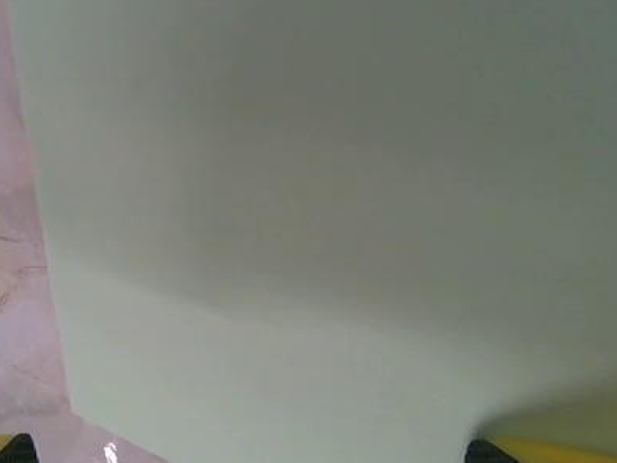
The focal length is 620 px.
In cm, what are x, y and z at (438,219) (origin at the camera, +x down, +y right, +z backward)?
(-0.1, 1.6, -7.9)

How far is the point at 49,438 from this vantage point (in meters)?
0.15

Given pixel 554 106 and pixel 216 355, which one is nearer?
pixel 554 106

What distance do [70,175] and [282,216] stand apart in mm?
41

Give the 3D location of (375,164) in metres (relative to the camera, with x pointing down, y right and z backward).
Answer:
(-0.008, 0.008, -0.079)

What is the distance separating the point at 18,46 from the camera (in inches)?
3.73

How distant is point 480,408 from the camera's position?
0.09 m

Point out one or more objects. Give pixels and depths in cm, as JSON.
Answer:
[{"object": "sheet", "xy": [383, 166], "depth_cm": 7.8}]

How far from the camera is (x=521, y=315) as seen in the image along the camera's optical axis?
3.14 inches

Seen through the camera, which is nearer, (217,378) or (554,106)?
(554,106)

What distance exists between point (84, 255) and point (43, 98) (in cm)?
3.0

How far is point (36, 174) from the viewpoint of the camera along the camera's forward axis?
10.7cm

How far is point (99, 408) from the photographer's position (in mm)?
132

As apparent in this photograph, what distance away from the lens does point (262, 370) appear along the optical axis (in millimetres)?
104

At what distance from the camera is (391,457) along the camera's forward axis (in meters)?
0.10

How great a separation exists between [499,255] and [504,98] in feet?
0.06

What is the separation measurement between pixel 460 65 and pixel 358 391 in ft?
0.17

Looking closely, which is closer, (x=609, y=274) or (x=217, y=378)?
(x=609, y=274)
